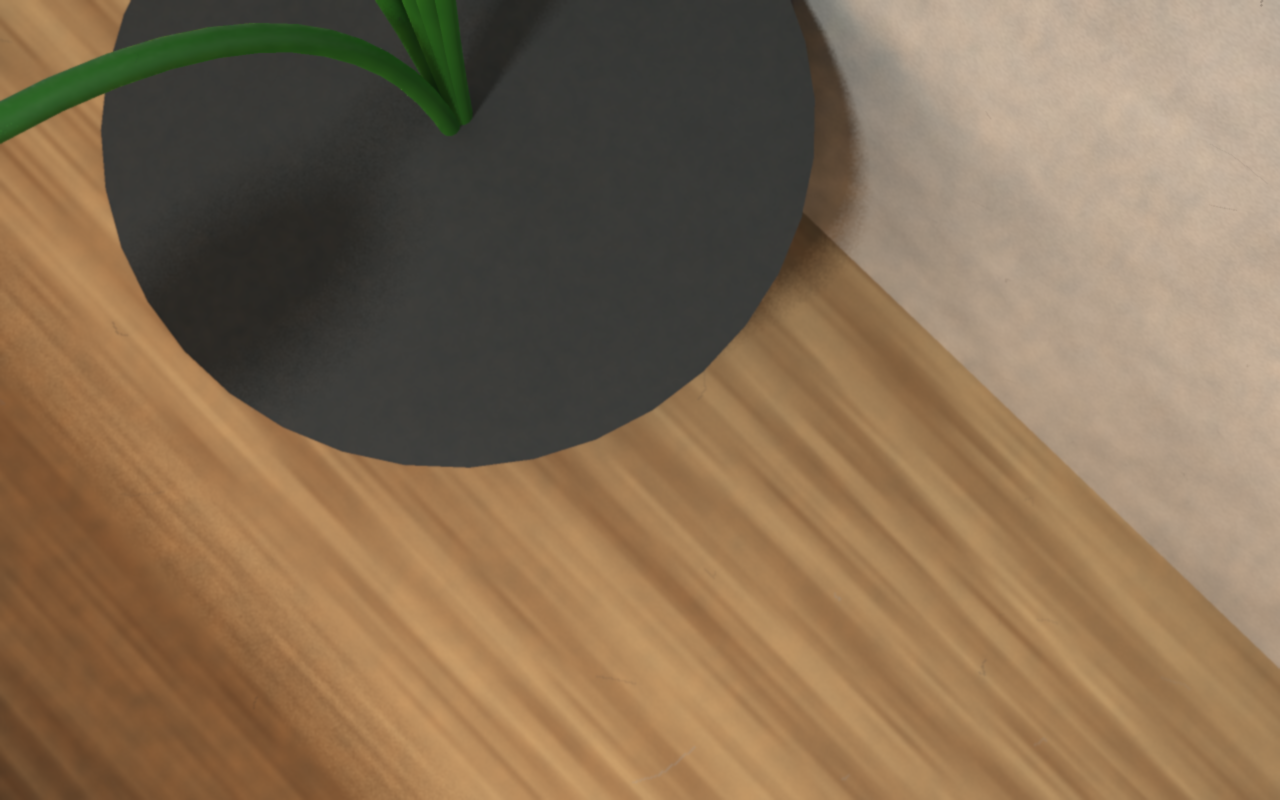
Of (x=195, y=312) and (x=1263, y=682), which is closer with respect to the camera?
(x=195, y=312)

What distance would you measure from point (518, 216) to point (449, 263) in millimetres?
16

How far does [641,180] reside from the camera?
0.986 ft

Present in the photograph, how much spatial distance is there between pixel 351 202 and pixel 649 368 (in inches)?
2.53

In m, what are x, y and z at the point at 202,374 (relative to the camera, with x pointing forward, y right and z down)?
(0.417, -0.114, -0.007)

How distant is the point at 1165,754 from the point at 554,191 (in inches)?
8.70

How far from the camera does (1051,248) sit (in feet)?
1.054

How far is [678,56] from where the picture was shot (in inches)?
12.01

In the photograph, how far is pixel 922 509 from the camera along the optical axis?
0.412 m

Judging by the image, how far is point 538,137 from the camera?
0.302 metres

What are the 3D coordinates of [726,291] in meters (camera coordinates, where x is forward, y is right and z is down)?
(0.297, 0.016, -0.020)

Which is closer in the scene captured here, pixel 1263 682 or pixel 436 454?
pixel 436 454

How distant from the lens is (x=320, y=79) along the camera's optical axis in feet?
0.996

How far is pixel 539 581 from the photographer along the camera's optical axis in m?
0.408

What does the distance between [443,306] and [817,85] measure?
0.108 m

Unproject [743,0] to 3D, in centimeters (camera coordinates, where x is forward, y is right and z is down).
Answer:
(30.7, 2.0, -7.7)

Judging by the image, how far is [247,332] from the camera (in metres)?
0.294

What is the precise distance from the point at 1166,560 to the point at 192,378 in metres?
0.257

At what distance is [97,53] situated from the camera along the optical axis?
0.433 metres

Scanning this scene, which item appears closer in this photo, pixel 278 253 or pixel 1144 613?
pixel 278 253

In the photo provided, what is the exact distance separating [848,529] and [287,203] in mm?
179
